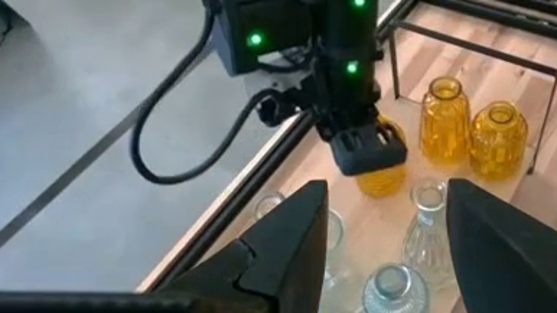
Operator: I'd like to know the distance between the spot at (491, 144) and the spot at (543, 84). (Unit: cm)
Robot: Just about 23.6 cm.
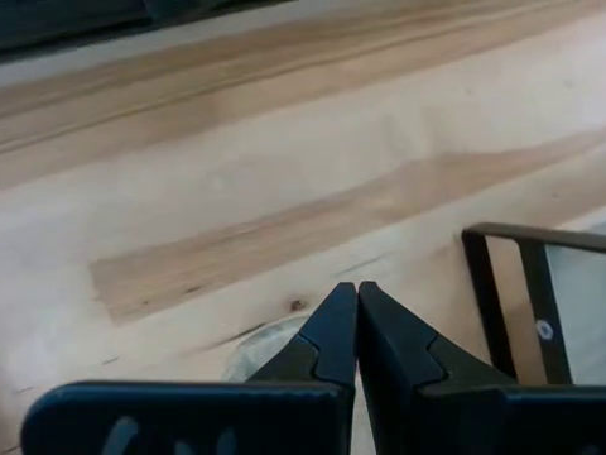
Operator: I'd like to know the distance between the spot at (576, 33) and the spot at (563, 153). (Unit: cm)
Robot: Just about 5.6 cm.
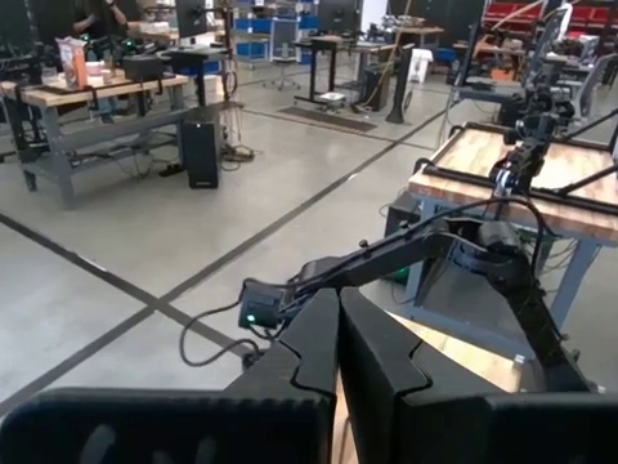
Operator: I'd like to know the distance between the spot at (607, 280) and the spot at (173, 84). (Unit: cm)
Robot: Just about 356.7 cm.
